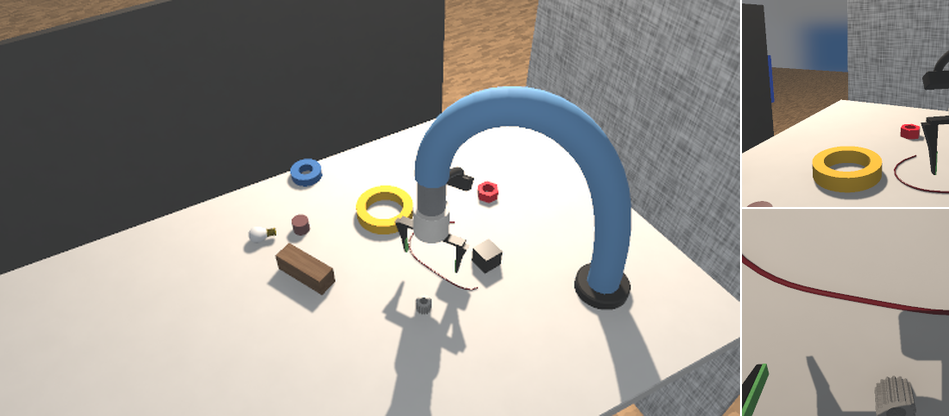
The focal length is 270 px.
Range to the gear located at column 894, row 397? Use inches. 7.2 inches.
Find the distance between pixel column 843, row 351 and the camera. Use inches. 7.3 inches.
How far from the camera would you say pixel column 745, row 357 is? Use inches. 7.6 inches.
